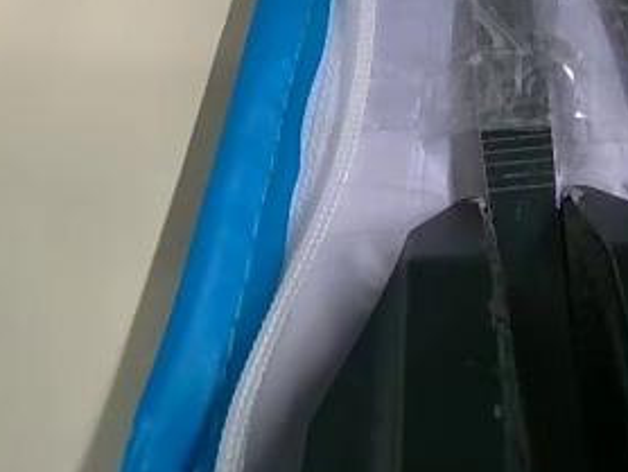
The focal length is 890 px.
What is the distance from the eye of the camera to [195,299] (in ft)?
0.322

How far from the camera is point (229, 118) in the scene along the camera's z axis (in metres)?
0.110

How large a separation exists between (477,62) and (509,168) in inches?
0.65

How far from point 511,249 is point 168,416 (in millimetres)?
39

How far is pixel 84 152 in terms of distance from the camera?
0.402ft

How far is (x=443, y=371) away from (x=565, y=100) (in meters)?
0.052

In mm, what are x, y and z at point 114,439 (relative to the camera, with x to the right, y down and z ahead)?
(-21, 22, 104)

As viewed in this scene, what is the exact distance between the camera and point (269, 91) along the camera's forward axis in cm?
11.0

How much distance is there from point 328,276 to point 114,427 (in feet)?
0.097

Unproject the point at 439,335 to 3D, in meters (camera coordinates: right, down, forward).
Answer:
(0.010, 0.008, 0.070)

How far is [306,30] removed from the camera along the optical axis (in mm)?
114

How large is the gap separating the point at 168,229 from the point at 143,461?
0.033 m

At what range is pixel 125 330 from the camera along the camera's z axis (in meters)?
0.110

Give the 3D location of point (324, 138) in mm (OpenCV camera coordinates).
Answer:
(1, -12, 106)

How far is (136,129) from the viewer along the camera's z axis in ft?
0.401

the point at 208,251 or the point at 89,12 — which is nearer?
the point at 208,251

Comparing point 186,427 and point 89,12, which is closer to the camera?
point 186,427

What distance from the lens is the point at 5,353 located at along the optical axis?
11.1 cm

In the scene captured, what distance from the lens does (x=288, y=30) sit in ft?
0.374

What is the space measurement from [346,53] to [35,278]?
0.047 meters
